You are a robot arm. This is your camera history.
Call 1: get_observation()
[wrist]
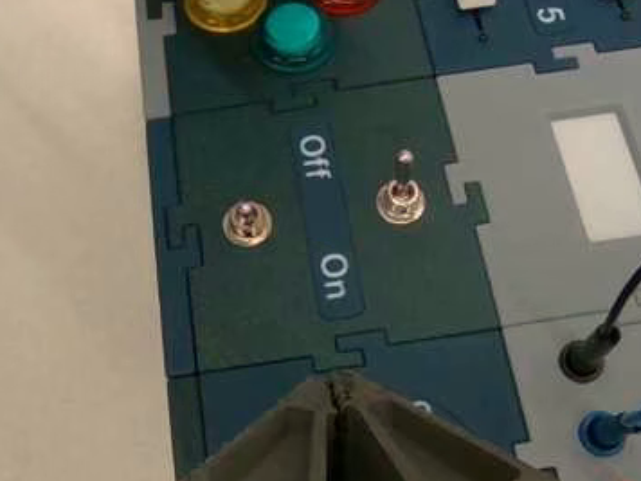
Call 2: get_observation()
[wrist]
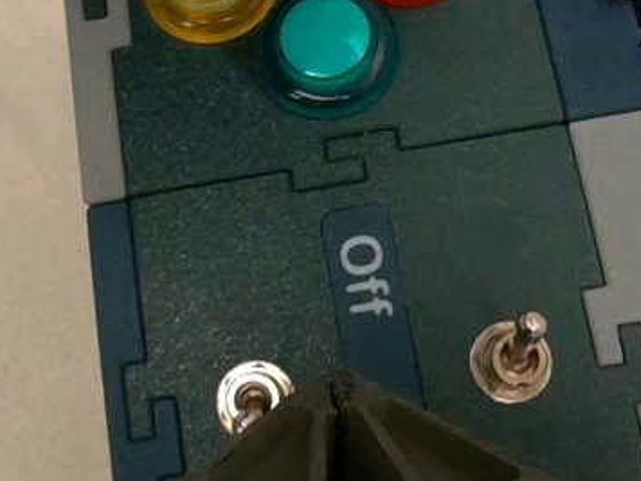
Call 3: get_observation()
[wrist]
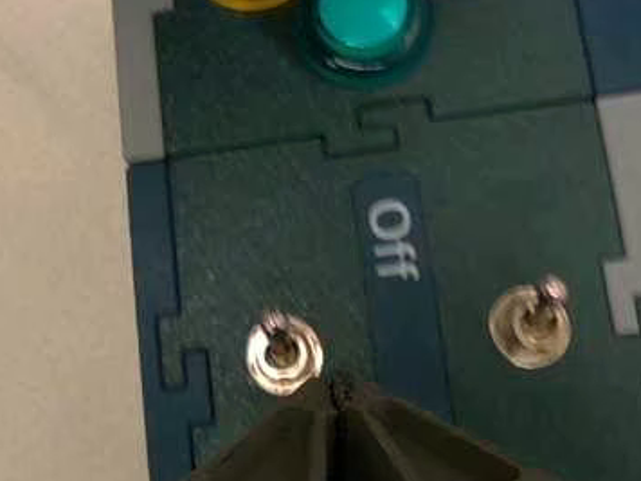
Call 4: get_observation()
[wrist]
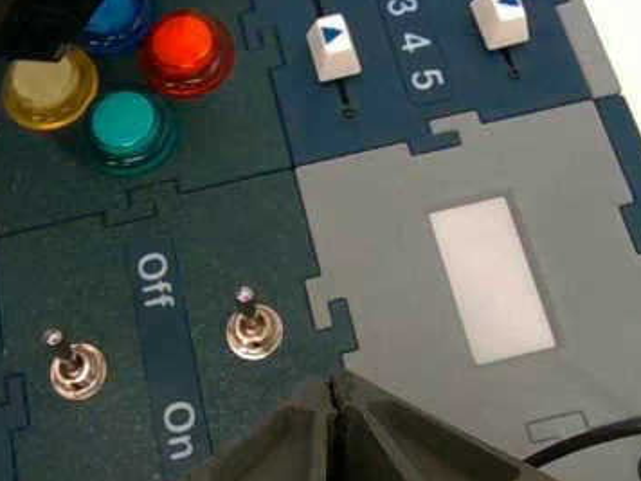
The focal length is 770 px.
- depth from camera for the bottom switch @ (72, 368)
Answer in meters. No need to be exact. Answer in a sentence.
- It's 0.23 m away.
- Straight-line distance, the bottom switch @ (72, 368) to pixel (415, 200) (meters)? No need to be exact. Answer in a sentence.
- That's roughly 0.12 m.
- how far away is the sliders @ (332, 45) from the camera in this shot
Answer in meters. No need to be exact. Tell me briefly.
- Somewhere near 0.25 m.
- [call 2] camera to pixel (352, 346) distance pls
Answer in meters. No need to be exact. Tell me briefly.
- 0.16 m from the camera.
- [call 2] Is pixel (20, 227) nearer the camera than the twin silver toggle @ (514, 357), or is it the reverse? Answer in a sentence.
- The twin silver toggle @ (514, 357) is the nearer one.
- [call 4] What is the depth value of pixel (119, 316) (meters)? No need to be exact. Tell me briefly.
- Close to 0.23 m.
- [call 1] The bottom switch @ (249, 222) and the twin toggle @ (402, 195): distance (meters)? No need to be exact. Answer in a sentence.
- My estimate is 0.05 m.
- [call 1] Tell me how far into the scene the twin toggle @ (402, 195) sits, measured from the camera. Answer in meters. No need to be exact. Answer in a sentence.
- That's 0.27 m.
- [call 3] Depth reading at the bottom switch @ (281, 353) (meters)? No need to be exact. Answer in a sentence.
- The depth is 0.17 m.
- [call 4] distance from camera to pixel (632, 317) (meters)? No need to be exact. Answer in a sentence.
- It's 0.23 m away.
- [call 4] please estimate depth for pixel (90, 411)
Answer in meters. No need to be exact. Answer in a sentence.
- It's roughly 0.22 m from the lens.
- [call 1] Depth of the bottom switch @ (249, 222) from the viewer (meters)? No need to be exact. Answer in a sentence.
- Its depth is about 0.27 m.
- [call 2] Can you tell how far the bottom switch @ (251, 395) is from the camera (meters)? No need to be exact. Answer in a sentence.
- That's 0.16 m.
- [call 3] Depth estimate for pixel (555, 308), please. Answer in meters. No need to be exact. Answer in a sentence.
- That's 0.16 m.
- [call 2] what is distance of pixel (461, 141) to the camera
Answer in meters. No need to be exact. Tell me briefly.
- Estimated at 0.17 m.
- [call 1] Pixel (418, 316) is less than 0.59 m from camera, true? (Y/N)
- Y.
